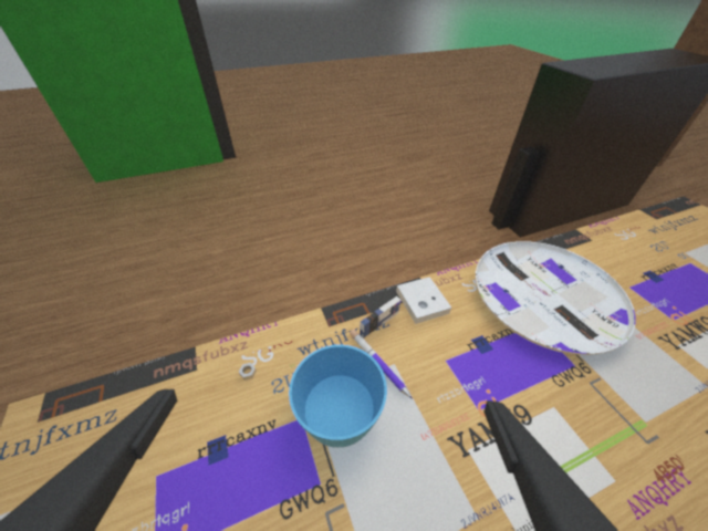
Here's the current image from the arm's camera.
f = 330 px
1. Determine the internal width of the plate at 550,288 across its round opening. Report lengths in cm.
23.8
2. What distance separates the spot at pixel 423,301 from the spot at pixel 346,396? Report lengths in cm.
19.5
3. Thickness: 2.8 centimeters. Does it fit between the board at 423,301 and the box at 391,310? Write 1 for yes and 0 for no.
0
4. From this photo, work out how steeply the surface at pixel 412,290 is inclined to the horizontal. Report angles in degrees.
0
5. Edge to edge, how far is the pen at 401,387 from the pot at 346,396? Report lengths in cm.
2.9
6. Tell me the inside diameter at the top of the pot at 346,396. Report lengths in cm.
10.7
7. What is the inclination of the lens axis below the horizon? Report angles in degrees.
44
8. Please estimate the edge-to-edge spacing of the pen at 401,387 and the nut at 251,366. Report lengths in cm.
14.2
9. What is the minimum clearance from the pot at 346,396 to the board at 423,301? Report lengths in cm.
12.5
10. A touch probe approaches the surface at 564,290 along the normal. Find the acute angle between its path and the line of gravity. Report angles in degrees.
0
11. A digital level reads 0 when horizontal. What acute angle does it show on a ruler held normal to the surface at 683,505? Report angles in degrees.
90
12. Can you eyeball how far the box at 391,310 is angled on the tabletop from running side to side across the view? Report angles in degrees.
40
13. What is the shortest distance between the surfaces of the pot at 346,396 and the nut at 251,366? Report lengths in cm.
7.7
